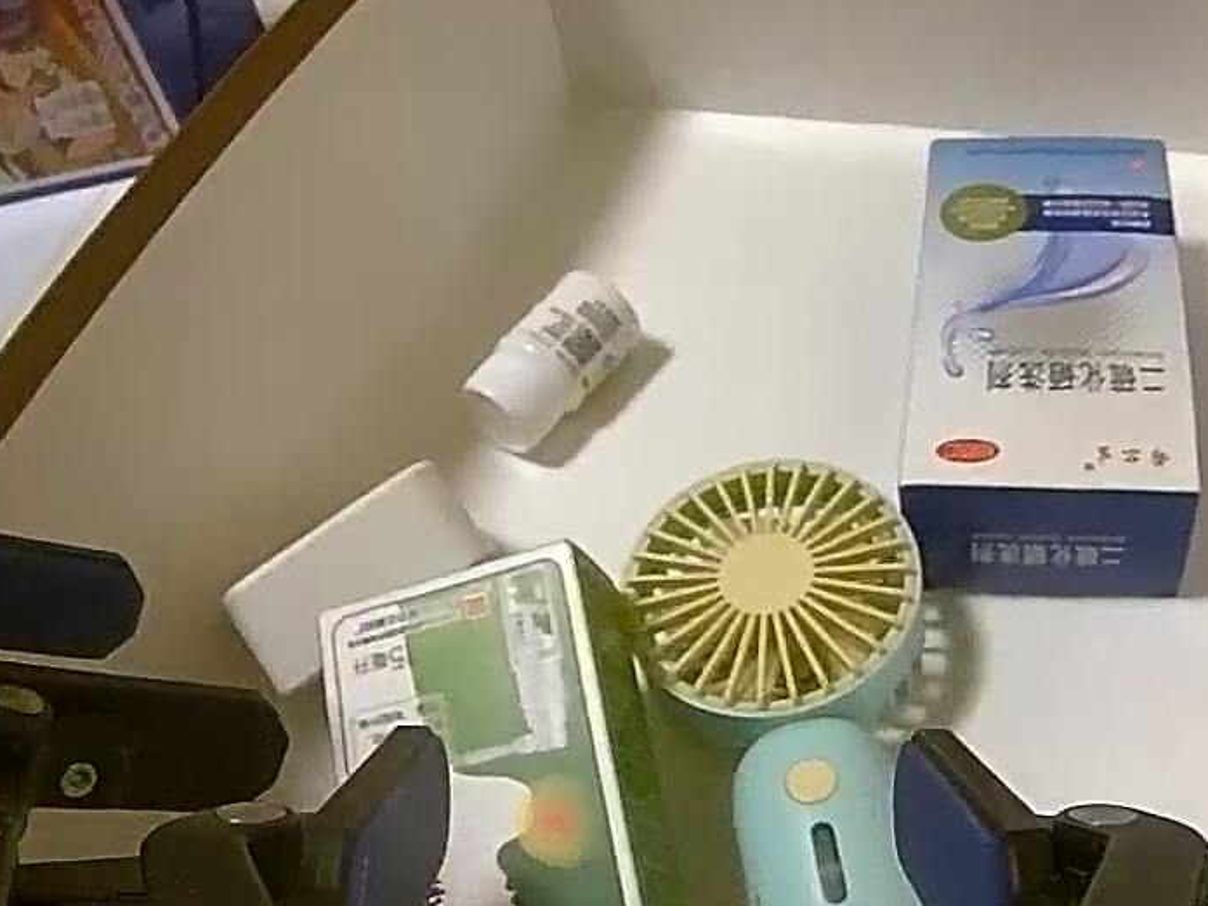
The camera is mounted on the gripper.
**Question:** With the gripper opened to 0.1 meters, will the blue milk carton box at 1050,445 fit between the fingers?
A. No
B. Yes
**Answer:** B

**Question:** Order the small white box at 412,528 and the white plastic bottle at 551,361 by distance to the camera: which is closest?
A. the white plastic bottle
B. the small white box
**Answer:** B

